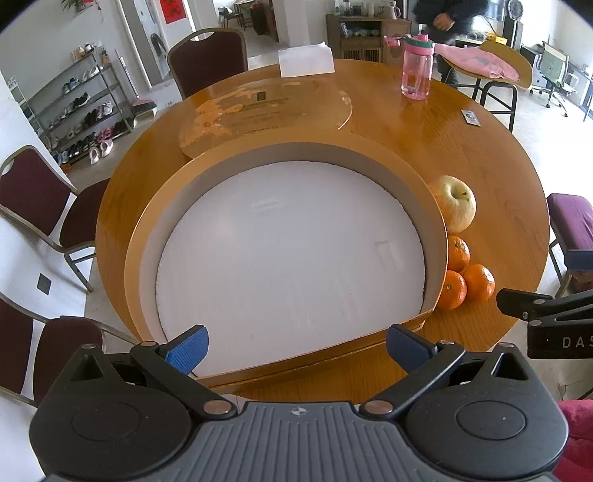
Input: Let me know the depth of the spot at pixel 271,339.
Output: 28.5 cm
Input: Depth reading at the spot at pixel 348,259?
Output: 32.5 cm
Input: Quick one: depth of the spot at pixel 276,178?
Output: 40.5 cm
Input: depth from camera for the spot at pixel 349,418
Output: 5.6 cm
Input: depth from camera for the spot at pixel 443,130
Output: 47.8 cm
Input: Work out how far the spot at pixel 98,309 is from the camera's viewpoint.
Output: 120.3 cm
Input: Quick one: depth of the spot at pixel 270,211?
Output: 37.5 cm
